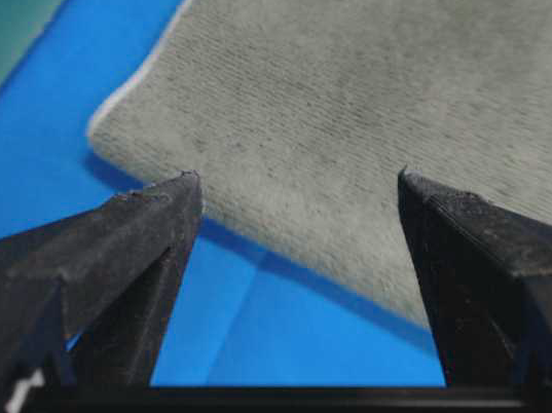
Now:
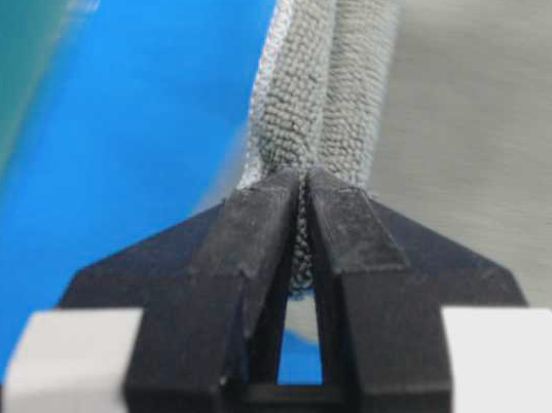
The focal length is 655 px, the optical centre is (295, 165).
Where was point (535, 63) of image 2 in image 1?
out of view
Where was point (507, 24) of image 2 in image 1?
out of view
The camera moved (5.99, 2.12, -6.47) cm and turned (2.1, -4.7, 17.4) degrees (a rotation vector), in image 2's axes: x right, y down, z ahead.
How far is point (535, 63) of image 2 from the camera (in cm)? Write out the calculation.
In image 1: out of view, so can't triangulate
Estimated depth ≈ 30.5 cm
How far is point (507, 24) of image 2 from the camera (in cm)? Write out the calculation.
In image 1: out of view, so can't triangulate
Estimated depth ≈ 31.5 cm
